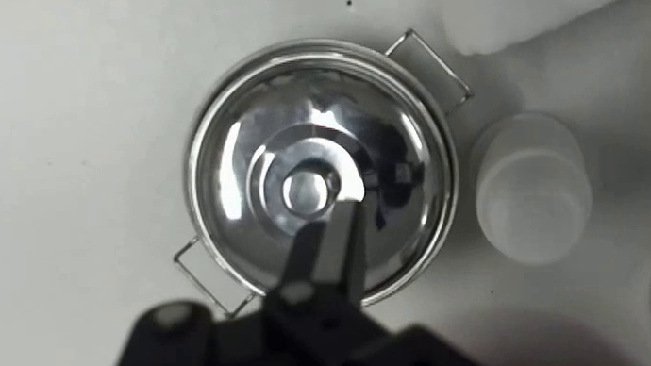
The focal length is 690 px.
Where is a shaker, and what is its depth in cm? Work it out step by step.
Position in the image: (534, 200)
Edges: (474, 189), (592, 189)
Size in pixels = 592 - 474 = 118 px
Actual size ≈ 3.7 cm
Distance = focal length * actual size / size in pixels = 690 * 3.7 / 118 = 21.6 cm
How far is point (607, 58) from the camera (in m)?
0.267
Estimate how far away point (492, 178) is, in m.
0.221
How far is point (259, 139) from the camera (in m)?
0.244
